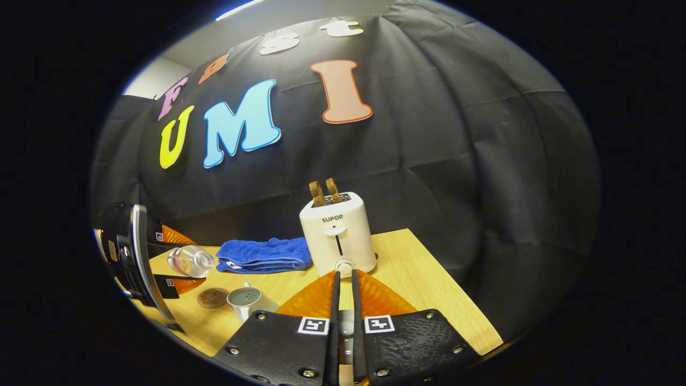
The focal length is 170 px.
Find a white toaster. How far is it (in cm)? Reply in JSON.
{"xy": [334, 223], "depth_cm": 27.7}
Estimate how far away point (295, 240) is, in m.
0.502
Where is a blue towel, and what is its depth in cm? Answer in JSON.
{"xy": [272, 256], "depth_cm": 37.7}
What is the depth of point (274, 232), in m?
0.529
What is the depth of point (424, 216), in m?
0.483
